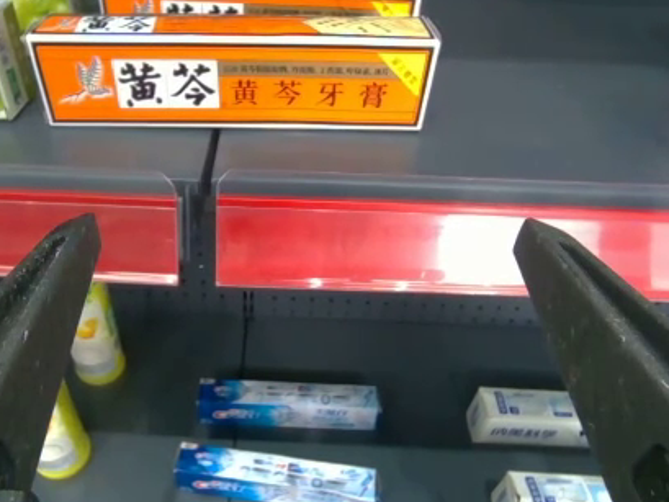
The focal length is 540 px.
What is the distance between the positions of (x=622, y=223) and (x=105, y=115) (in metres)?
0.247

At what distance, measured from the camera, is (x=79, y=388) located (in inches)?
24.18

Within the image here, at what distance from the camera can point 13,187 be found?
0.725ft

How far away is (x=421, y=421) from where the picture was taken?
648mm

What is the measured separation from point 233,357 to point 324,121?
1.536ft

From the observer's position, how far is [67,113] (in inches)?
9.99

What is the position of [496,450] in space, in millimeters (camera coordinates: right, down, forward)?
(183, 229, 631)

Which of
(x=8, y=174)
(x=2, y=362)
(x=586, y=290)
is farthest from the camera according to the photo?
(x=8, y=174)

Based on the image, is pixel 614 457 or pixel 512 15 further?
pixel 512 15

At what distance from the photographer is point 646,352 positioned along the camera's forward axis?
9.2 centimetres

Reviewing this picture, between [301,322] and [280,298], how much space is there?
0.149 feet

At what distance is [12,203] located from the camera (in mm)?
222

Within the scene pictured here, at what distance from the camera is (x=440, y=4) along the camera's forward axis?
44.5 centimetres

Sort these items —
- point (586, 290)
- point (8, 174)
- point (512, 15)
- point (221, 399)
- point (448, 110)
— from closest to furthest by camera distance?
point (586, 290) < point (8, 174) < point (448, 110) < point (512, 15) < point (221, 399)

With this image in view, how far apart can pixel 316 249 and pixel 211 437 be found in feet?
1.420

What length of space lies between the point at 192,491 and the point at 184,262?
40.1cm

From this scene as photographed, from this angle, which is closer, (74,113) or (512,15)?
(74,113)

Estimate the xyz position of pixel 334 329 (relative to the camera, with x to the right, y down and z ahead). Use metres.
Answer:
(-0.002, 0.107, 0.729)

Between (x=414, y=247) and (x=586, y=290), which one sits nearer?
(x=586, y=290)

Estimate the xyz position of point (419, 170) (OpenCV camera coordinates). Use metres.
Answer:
(0.038, -0.036, 0.252)

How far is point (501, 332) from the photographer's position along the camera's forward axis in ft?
2.493

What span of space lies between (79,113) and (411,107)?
0.166 metres

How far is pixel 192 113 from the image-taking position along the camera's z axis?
0.263 m
